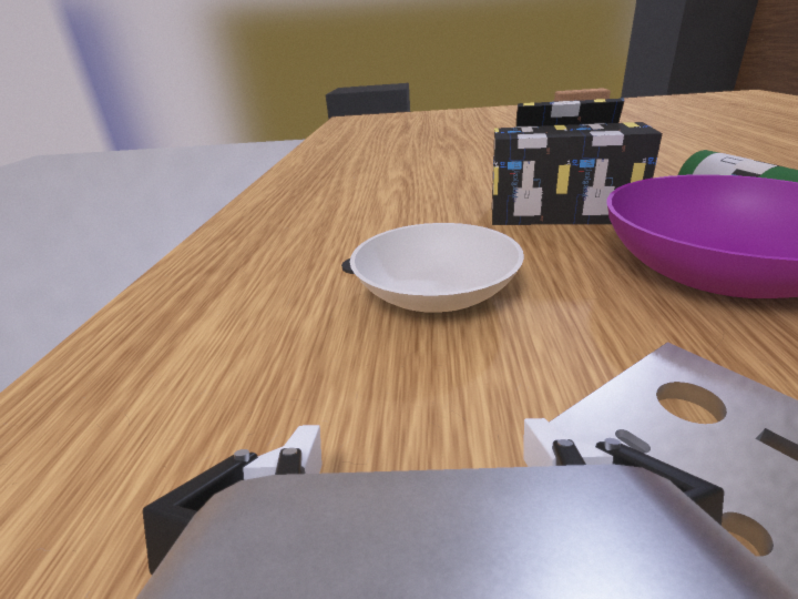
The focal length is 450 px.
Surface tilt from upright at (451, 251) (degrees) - 47°
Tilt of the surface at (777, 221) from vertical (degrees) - 41°
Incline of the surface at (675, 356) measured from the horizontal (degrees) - 0°
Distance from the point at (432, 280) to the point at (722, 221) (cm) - 23.0 centimeters
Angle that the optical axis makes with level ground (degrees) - 30°
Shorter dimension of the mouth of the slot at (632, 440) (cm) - 0.7 centimeters
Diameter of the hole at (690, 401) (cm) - 2.6 centimeters
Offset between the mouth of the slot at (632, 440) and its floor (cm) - 0.4 centimeters
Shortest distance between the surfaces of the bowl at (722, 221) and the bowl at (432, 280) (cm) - 6.3 centimeters
